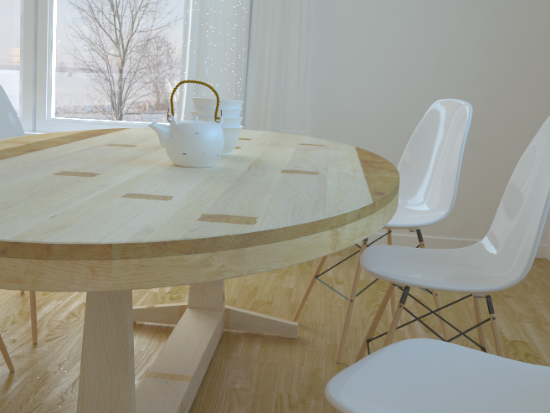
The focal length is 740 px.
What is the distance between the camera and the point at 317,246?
1239 mm

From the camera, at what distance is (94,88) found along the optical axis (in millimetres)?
4449

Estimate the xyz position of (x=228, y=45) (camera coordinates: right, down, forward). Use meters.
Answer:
(-0.26, -0.91, 4.14)

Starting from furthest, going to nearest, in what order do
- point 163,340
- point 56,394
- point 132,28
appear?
1. point 132,28
2. point 163,340
3. point 56,394

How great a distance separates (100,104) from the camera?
176 inches

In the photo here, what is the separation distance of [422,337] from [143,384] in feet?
4.03

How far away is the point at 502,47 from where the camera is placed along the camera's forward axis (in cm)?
414

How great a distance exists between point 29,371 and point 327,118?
2451 millimetres

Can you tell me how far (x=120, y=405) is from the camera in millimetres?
1485

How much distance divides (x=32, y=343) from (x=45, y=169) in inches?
44.8

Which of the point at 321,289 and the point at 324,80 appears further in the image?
the point at 324,80

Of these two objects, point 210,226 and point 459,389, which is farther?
point 459,389

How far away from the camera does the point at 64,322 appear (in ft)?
9.16

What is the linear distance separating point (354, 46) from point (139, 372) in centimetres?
248

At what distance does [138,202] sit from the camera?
4.23 feet

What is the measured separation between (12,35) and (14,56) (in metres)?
0.13

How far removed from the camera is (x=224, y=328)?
2.79 m

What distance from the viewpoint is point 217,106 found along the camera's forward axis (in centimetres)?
184

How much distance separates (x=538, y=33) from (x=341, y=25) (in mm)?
1072

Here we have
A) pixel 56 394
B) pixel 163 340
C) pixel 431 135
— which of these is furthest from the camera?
pixel 431 135

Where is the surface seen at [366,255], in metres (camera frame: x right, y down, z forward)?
(0.25, 0.13, 2.10)

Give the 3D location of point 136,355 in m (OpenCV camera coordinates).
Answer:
(-0.47, 0.50, 2.52)

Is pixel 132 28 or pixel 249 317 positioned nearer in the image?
pixel 249 317
